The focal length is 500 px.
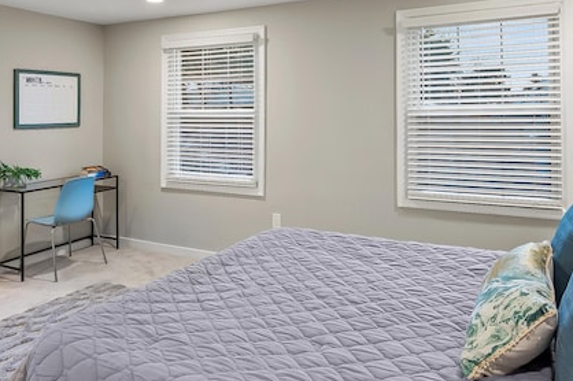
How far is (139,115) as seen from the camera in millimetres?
5273

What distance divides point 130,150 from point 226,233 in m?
1.49

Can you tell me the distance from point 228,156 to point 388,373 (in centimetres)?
359

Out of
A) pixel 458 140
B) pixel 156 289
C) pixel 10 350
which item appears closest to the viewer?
pixel 156 289

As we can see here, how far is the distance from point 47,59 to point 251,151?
2.24 m

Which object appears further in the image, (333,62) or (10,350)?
(333,62)

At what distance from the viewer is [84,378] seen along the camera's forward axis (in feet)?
4.83

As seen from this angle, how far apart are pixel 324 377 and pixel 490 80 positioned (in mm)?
2915

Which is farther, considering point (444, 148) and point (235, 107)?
point (235, 107)

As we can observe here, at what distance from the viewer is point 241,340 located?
1651 mm

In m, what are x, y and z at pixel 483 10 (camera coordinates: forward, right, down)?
(3.55, 1.44, -1.32)

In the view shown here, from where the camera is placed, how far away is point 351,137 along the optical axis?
418 centimetres

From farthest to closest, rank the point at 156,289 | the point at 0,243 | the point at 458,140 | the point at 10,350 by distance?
the point at 0,243
the point at 458,140
the point at 10,350
the point at 156,289

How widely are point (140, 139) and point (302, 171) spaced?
195 centimetres

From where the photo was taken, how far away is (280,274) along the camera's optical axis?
2290mm

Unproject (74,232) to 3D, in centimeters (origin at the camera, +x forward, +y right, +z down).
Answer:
(536, -226, 44)

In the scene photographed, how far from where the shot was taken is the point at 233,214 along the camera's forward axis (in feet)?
15.8

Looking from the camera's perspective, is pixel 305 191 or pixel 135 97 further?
pixel 135 97

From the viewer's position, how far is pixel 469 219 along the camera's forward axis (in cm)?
380

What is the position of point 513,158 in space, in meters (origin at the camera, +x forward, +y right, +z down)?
(3.59, 1.65, -0.24)

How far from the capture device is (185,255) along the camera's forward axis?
5115mm

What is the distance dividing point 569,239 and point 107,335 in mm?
1630

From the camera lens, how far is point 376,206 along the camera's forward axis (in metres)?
4.13
